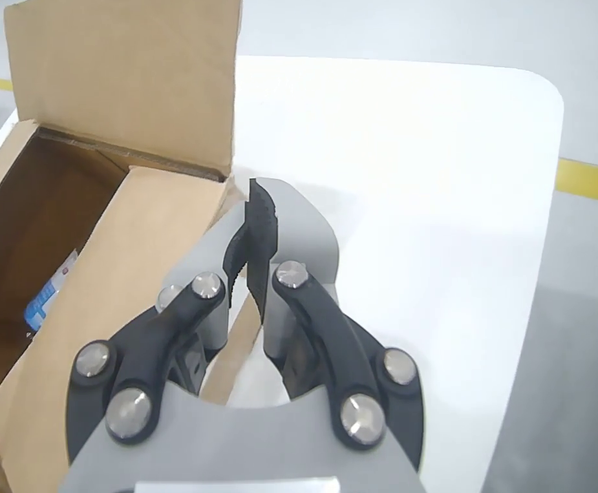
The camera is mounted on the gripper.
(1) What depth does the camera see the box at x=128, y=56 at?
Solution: It's roughly 18.7 cm from the lens.
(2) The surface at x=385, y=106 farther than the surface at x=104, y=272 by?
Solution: Looks like 15.0 cm.
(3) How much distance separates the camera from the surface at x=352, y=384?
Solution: 6.8 cm from the camera.
